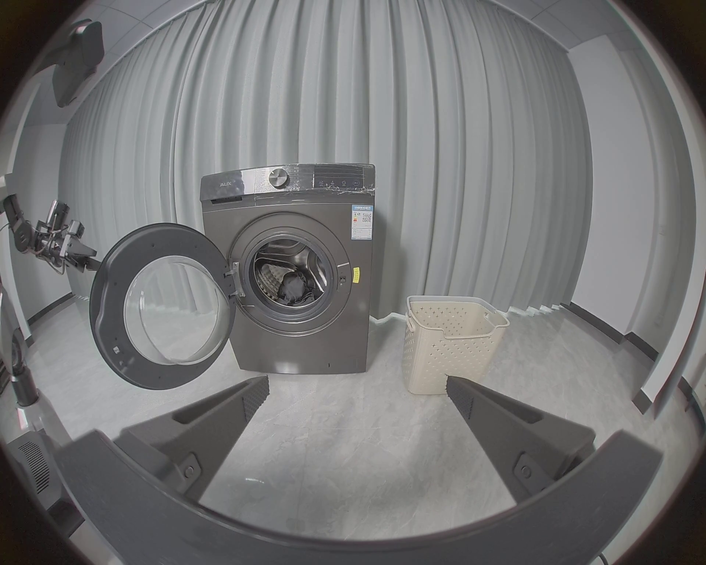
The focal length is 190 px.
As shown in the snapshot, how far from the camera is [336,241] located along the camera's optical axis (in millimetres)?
612

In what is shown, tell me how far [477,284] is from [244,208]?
143.7cm

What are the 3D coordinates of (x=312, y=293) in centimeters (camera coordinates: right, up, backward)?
(-17.9, -4.7, -83.7)

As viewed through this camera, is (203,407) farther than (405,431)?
No

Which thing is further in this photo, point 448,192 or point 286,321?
point 448,192

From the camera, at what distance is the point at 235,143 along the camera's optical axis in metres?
0.889

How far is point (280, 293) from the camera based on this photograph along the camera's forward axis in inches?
32.16

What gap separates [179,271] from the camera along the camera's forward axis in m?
1.074

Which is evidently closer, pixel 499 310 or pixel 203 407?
pixel 203 407

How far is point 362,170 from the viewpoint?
537mm

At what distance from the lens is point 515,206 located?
1004 millimetres

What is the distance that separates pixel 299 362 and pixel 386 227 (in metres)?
0.845

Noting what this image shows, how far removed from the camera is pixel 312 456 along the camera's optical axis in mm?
473

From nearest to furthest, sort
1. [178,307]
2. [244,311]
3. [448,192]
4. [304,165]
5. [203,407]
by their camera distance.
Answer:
[203,407], [304,165], [244,311], [448,192], [178,307]

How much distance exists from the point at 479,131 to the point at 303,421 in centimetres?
176.2

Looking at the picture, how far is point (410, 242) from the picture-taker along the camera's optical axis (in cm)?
114.4

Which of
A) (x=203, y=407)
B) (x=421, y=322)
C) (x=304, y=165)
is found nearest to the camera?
(x=203, y=407)

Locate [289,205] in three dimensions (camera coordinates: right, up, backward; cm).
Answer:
(-19.9, 24.2, -55.4)

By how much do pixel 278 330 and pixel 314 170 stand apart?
0.594 metres

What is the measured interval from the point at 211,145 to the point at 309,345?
4.366 ft

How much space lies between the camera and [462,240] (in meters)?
1.127

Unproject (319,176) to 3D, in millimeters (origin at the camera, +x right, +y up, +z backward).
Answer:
(-103, 323, -530)

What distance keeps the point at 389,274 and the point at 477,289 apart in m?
0.677
